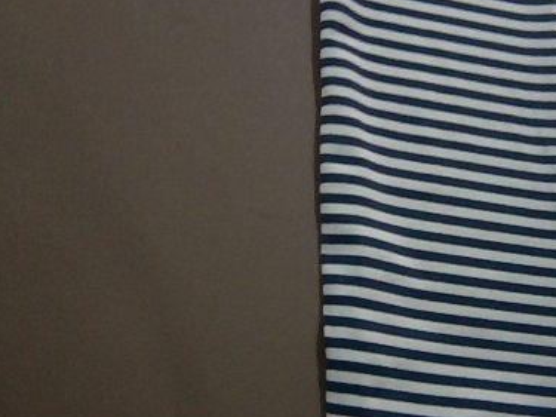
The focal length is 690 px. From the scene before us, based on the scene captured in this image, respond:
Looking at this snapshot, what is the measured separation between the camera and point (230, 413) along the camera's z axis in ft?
0.659

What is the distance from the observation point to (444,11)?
0.787ft

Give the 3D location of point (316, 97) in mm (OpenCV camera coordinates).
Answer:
(13, -36, 224)

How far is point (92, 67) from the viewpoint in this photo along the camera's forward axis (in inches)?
8.62

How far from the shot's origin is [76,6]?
223mm

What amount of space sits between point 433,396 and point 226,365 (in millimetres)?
63

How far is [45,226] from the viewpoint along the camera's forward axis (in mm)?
208

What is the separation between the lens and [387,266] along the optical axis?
0.212 m

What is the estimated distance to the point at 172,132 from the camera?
217 mm

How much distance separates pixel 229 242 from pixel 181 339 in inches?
1.24

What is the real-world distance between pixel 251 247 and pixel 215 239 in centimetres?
1.1

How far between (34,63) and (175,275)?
77mm

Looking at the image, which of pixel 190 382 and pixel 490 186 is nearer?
pixel 190 382

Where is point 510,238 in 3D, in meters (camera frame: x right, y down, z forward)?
(0.076, 0.010, 0.220)

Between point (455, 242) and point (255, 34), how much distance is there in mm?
93

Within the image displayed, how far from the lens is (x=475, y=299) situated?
214mm

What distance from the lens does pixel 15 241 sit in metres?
0.206

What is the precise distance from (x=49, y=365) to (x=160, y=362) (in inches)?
1.19

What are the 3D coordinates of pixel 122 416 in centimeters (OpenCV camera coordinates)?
(-4.4, 5.9, 19.8)
